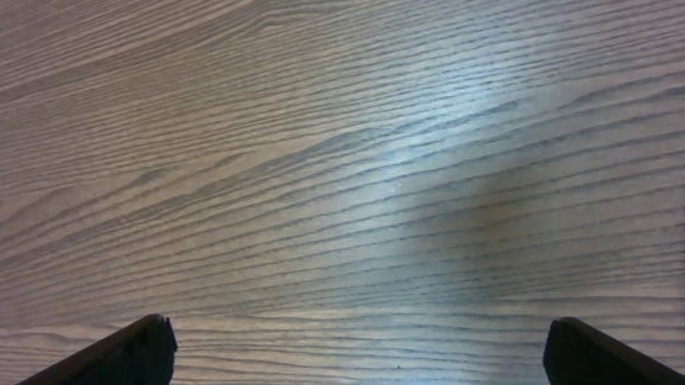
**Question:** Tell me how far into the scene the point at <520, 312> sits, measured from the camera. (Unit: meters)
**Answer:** about 0.246 meters

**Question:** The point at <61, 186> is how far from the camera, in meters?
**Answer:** about 0.349 meters

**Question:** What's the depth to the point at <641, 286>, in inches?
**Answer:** about 8.8 inches

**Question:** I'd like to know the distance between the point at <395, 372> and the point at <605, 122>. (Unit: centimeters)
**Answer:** about 20.7 centimeters

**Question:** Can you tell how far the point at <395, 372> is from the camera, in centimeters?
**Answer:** about 27.5 centimeters

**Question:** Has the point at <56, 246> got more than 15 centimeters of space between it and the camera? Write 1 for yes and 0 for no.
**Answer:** 1

